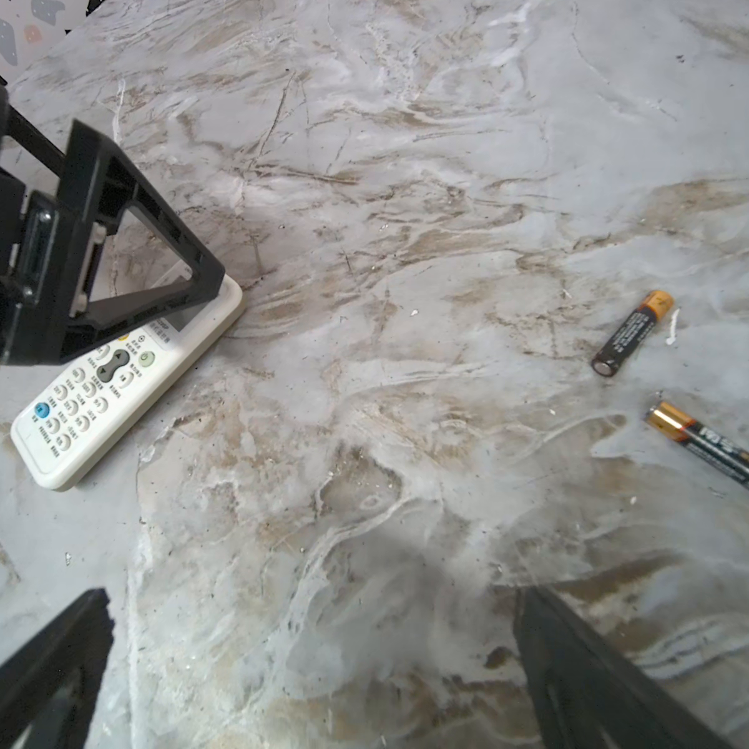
1. Someone directly behind the camera, looking where it looks, wants to face the remote control. Should they turn right or left?
Left.
2. If a marble started at the remote control and rolled straight toward the right edge of the photo, would it cross the photo's centre line?
Yes.
